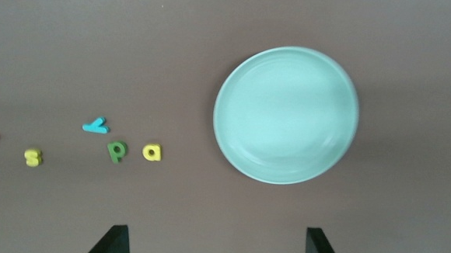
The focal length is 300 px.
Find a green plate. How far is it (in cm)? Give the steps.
Position in the image: (286, 116)
Endpoints: (213, 115), (358, 115)
Size in pixels = 358 - 213 = 145 px
Real size: about 20.2 cm
Distance = focal length * real size / size in pixels = 300 * 20.2 / 145 = 41.8 cm
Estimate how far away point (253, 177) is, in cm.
44.4
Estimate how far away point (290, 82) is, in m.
0.422
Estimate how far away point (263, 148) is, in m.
0.451
